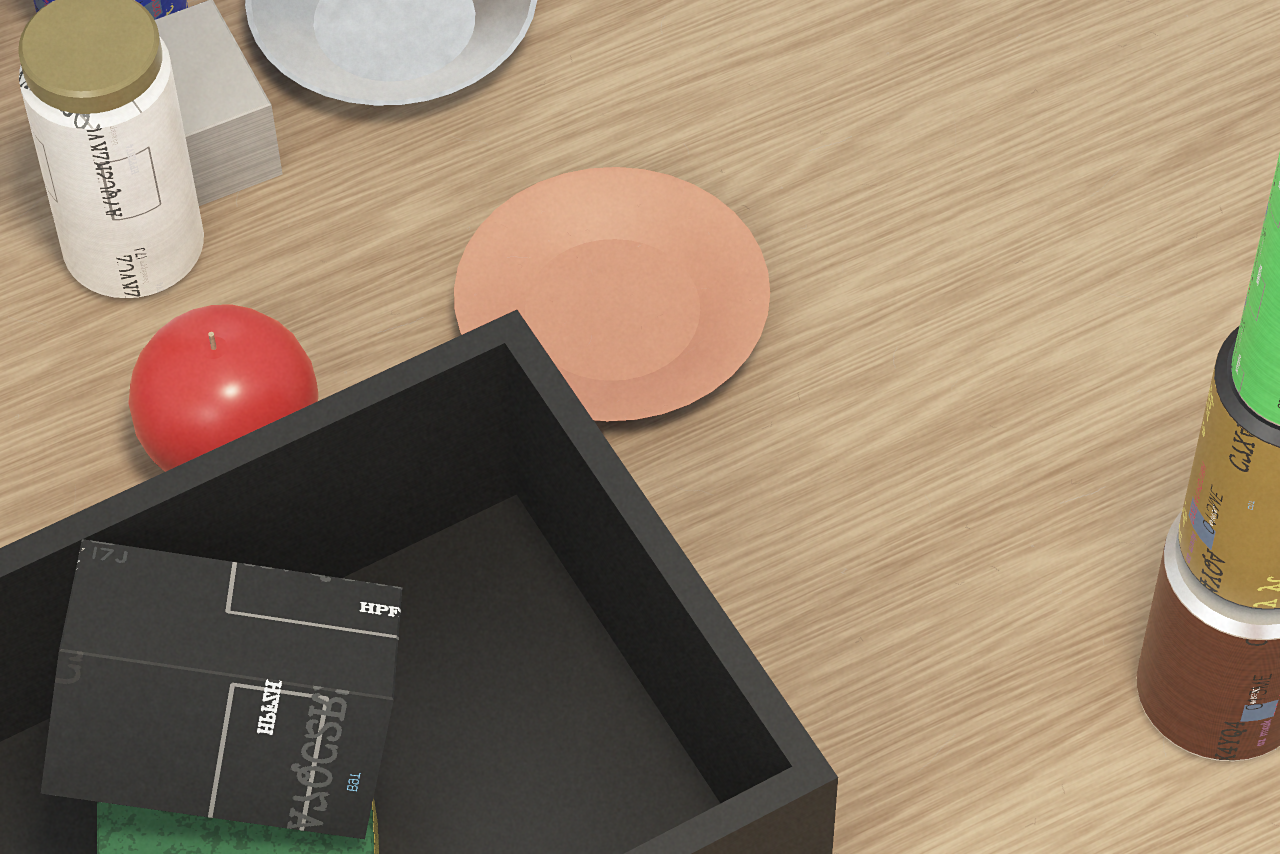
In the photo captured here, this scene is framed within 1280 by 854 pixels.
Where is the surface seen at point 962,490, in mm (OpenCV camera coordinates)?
(146, 29, 1519)

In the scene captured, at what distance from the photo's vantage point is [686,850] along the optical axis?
128.5 cm

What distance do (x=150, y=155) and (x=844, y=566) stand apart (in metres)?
0.360

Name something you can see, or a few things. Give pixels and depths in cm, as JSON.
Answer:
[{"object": "box", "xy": [222, 690], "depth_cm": 131.3}, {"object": "block", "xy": [219, 104], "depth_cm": 158.1}]

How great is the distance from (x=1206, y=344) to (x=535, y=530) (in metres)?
0.326

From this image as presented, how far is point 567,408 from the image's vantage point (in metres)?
1.401

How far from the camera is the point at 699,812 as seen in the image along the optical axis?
1425 mm

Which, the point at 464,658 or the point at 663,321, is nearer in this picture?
the point at 464,658

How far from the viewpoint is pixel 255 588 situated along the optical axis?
135.4cm

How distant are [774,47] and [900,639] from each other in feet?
1.130

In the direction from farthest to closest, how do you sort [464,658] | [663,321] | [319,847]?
[663,321]
[464,658]
[319,847]

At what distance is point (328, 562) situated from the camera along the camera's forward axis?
1.478 meters

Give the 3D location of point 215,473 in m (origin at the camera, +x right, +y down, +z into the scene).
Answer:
(-0.175, 0.019, 1.385)

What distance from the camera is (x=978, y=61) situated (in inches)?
65.41

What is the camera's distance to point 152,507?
1376 mm

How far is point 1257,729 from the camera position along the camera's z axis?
1.413m

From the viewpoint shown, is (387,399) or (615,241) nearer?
(387,399)

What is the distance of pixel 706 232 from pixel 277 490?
27.9cm
